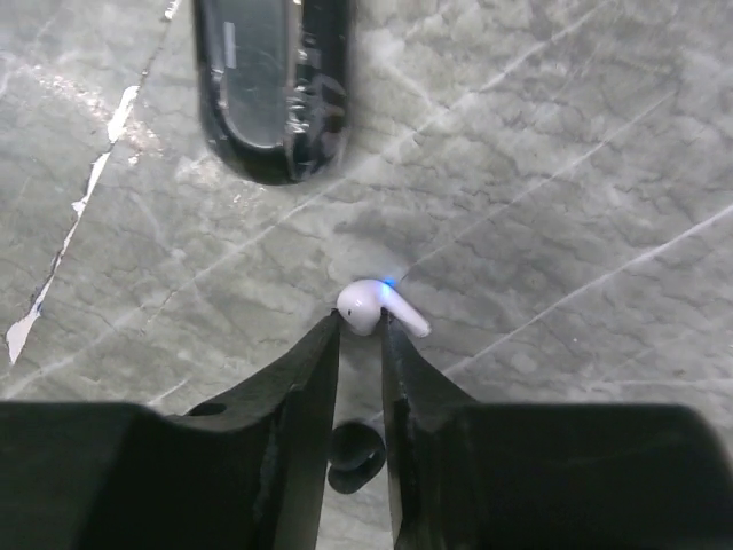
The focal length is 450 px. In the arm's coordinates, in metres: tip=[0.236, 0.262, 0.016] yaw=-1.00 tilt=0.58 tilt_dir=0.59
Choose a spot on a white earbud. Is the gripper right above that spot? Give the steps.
White earbud: pixel (360, 303)
Going straight down, the gripper lands at: (359, 326)
Error right in the picture ≈ 0.000 m
Error up in the picture ≈ 0.008 m
Picture right, in the arm's axes = (cos(yaw), sin(yaw)) = (cos(-1.00), sin(-1.00)) = (0.540, -0.841)
Picture up, in the arm's axes = (-sin(yaw), cos(yaw)) = (0.841, 0.540)
Move = error right * picture right + error up * picture up = 0.000 * (0.540, -0.841) + 0.008 * (0.841, 0.540) = (0.007, 0.004) m
Target = tip + move = (0.236, 0.262) + (0.007, 0.004) = (0.243, 0.266) m
Distance to move = sqrt(0.007^2 + 0.004^2) = 0.008 m
Lined up (within 0.02 m)? 0.008 < 0.02, so yes
